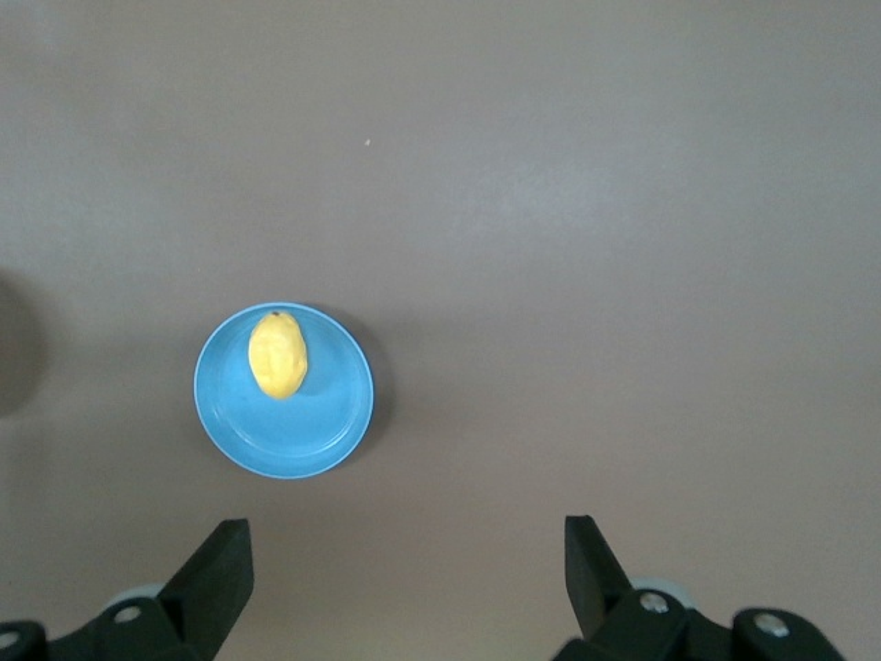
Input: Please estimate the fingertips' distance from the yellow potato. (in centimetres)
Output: approx. 40.2 centimetres
